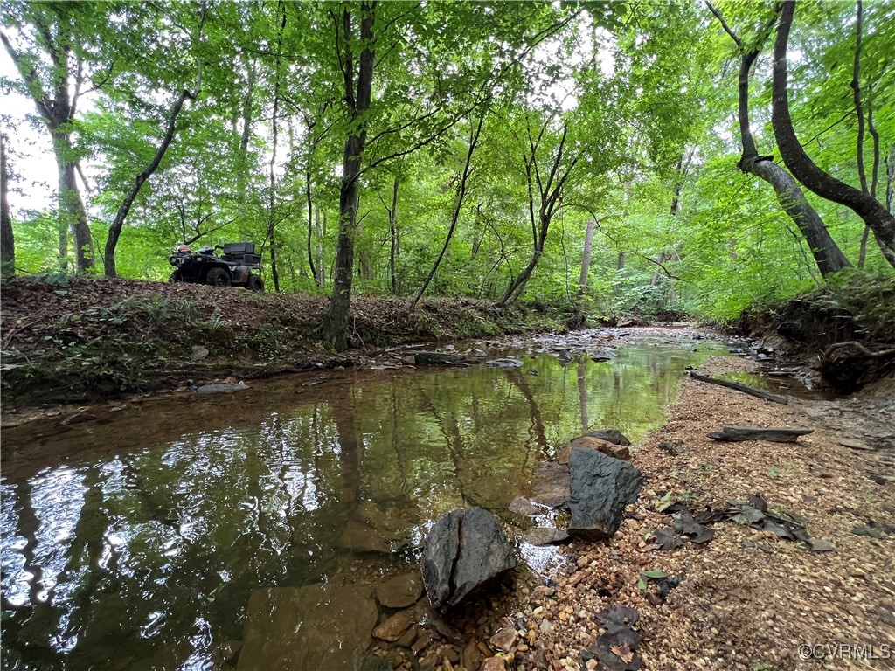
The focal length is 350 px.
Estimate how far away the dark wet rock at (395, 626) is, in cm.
190.4
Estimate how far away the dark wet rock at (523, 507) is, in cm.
294.6
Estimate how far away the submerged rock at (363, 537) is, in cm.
257.4
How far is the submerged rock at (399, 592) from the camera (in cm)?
213.9
